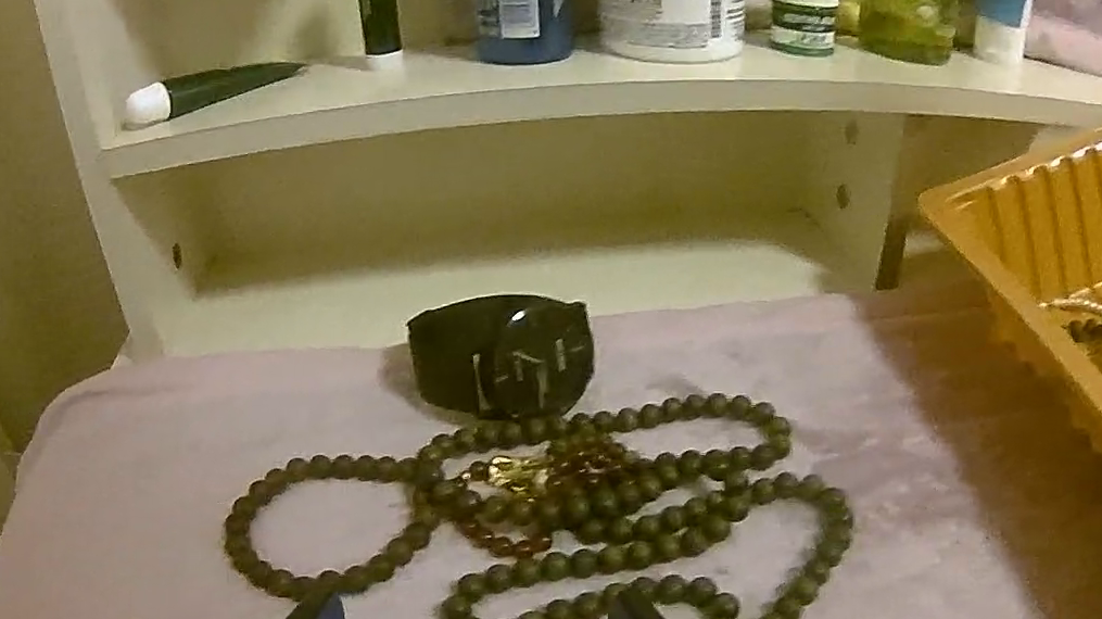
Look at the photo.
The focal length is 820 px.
Looking at the picture, what's the actual width of the black watch, in meters? Round it. Answer: 0.06m
